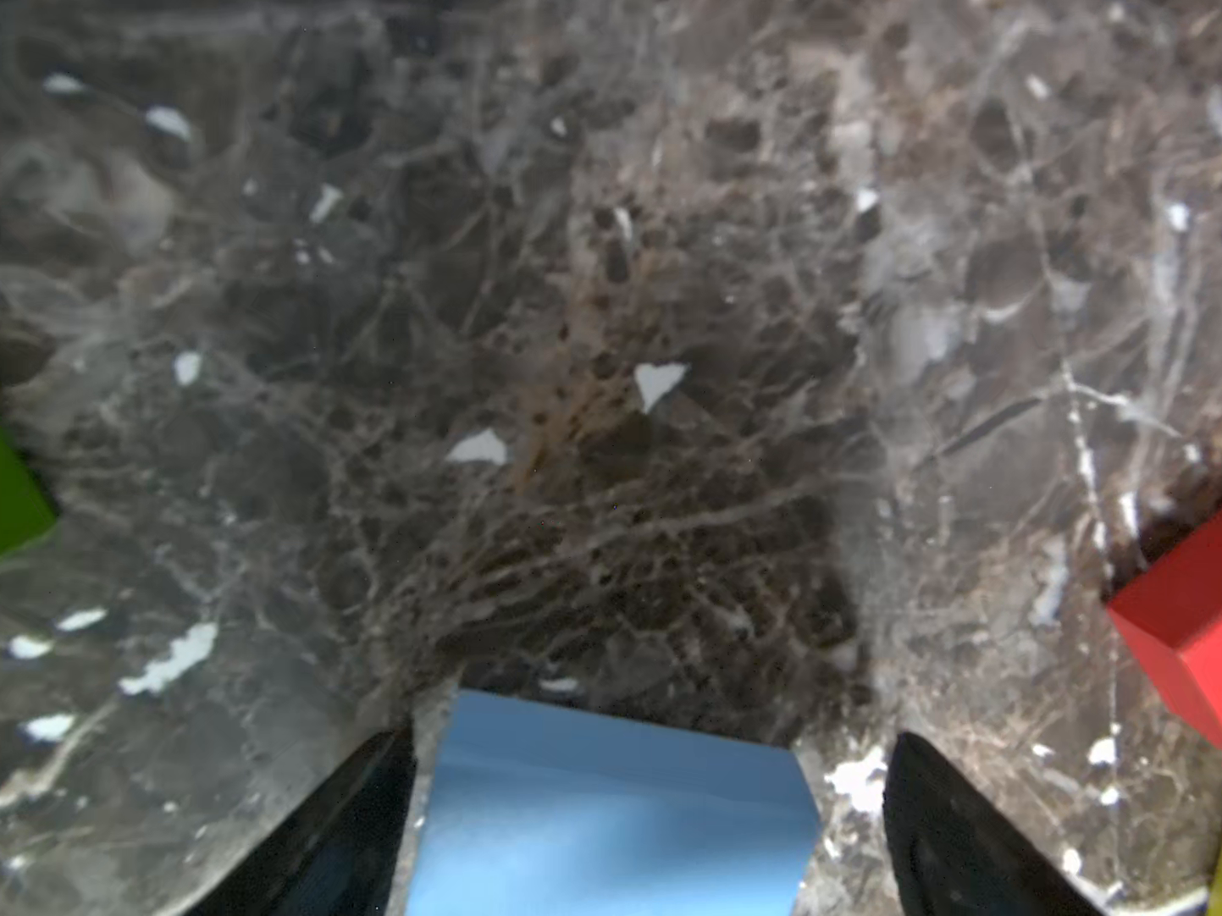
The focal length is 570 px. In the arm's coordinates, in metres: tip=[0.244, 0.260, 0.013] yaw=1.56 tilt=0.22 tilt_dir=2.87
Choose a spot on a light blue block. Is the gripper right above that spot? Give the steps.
Light blue block: at (612, 807)
Going straight down, the gripper lands at: (648, 744)
Gap right in the picture ≈ -0.006 m
Gap up in the picture ≈ 0.003 m
Picture right, in the arm's axes = (cos(yaw), sin(yaw)) = (cos(1.56), sin(1.56)) = (0.011, 1.000)
Picture up, in the arm's axes = (-sin(yaw), cos(yaw)) = (-1.000, 0.011)
Move = gap right × picture right + gap up × picture up = -0.006 × (0.011, 1.000) + 0.003 × (-1.000, 0.011) = (-0.003, -0.006) m
New position = tip + move = (0.244, 0.260) + (-0.003, -0.006) = (0.241, 0.254) m
Distance to move = √((-0.003)² + (-0.006)²) = 0.007 m
Lined up (within 0.02 m)? 0.007 < 0.02, so yes
